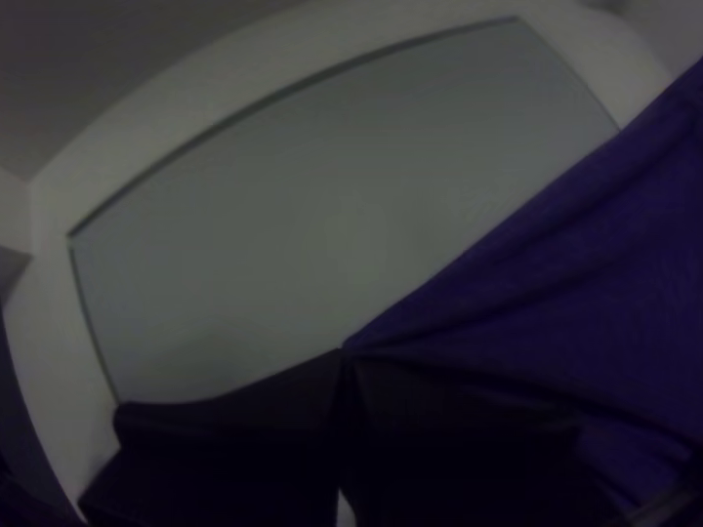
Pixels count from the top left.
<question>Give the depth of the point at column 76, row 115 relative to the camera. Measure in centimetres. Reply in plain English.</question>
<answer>The range from the camera to the point at column 76, row 115 is 89.1 cm.</answer>
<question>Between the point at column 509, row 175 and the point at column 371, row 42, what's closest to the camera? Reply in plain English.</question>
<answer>The point at column 509, row 175 and the point at column 371, row 42 differ in depth, and the closer of them is the point at column 509, row 175.</answer>
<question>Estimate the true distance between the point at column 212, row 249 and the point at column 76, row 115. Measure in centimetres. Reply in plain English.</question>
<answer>The point at column 212, row 249 and the point at column 76, row 115 are 87.9 cm apart.</answer>
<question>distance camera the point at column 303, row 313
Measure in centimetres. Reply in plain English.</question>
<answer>In this image, the depth of the point at column 303, row 313 is roughly 81.9 cm.</answer>
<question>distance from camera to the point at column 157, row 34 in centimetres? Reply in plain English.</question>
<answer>The point at column 157, row 34 sits 88.7 cm from the camera.</answer>
